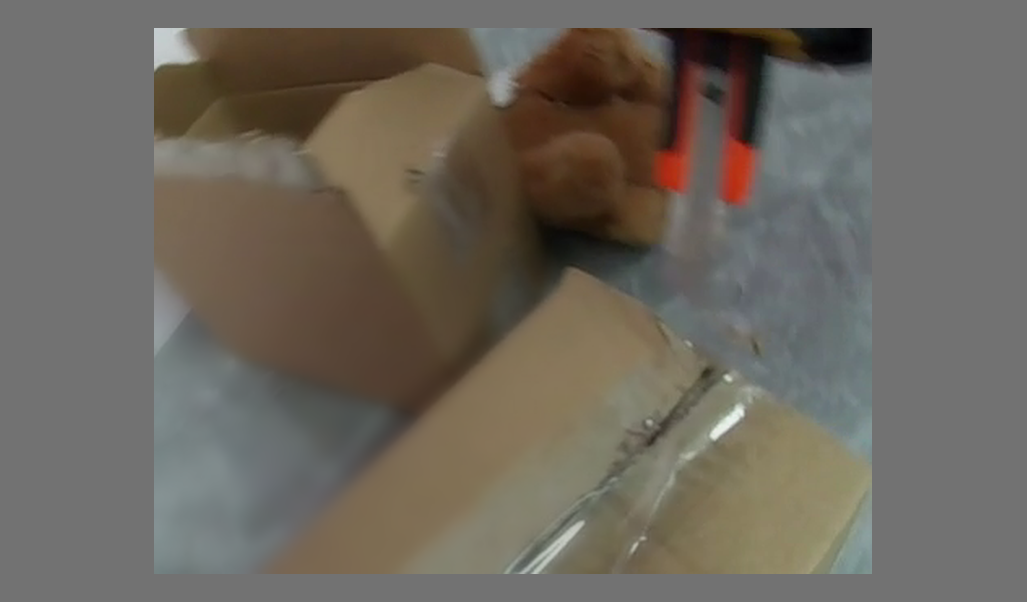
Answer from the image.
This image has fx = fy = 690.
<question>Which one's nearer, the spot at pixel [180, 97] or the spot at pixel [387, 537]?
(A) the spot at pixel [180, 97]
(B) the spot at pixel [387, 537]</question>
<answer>B</answer>
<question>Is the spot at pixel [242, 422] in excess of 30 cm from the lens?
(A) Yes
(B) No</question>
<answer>A</answer>
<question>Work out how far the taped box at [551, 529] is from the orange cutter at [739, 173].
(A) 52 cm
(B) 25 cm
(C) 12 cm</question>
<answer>C</answer>
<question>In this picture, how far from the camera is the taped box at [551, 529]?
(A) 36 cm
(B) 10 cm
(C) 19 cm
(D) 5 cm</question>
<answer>C</answer>
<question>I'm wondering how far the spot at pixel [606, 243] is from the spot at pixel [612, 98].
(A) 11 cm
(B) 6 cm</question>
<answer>A</answer>
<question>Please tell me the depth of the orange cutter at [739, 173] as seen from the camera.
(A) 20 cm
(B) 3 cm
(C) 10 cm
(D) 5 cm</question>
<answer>A</answer>
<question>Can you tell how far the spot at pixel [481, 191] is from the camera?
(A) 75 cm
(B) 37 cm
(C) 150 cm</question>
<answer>B</answer>
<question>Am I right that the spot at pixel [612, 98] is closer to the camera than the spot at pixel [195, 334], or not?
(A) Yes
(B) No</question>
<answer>A</answer>
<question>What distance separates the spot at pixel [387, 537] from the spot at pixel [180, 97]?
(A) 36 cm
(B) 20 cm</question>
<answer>A</answer>
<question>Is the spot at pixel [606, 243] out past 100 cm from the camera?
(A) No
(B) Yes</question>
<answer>A</answer>
